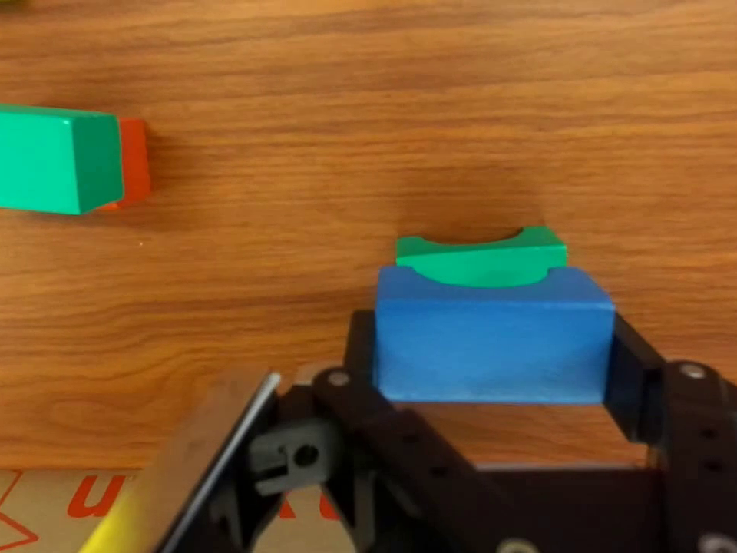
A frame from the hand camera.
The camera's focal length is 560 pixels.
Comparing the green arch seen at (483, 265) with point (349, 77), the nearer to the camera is the green arch seen at (483, 265).
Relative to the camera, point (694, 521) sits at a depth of 7.1 centimeters.
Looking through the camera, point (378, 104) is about 22.3 centimeters away.
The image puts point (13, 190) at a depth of 18.0 centimeters.
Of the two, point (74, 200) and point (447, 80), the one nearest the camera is point (74, 200).
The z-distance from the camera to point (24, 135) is 17.4 centimeters.
